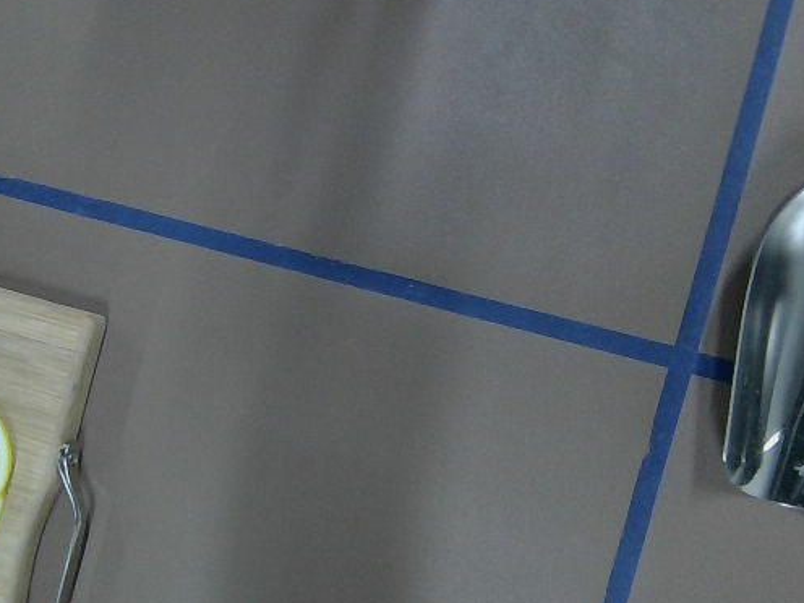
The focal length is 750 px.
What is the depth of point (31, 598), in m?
0.364
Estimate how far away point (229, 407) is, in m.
0.356
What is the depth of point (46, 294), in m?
0.368
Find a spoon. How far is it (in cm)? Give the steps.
Pixel: (791, 453)
Opposite edges: (792, 196), (792, 504)
Span in pixels = 504 - 196 = 308 px
Physical span: about 12.7 cm
Depth = focal length * physical span / span in pixels = 750 * 12.7 / 308 = 30.9 cm
